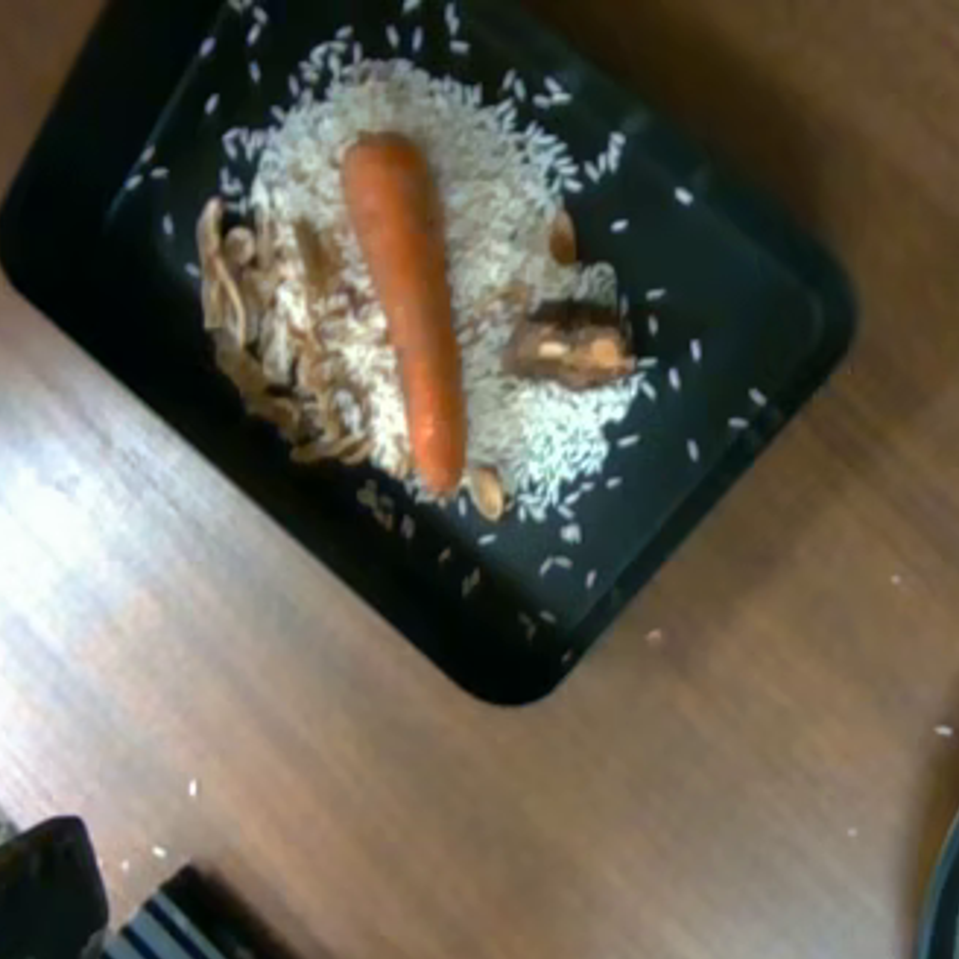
**Is the shallow black tray near (121, 173) higher or lower than the gripper's aim point in the wrist camera, and by what distance, in mm? Roughly is fine. Answer in a sentence.**
The up/down move of the end effector in its own frame that lines it up with the shallow black tray near (121, 173) is 34 mm up.

**In the approach direction, what's the distance between the fingertips and the carrot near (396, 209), in mm? Roughly is fine. Answer in a sentence.**
The fingertips would come level with the carrot after a forward move of 264 mm.

**I need to line up with the carrot. How far sideways, in mm? Roughly is fine. Answer in a sentence.**
In the left-right direction, the carrot is displaced from the claw by 59 mm left.

**For alignment with the shallow black tray near (121, 173), is a rightward move of the end effector required? (Y/N)**
N

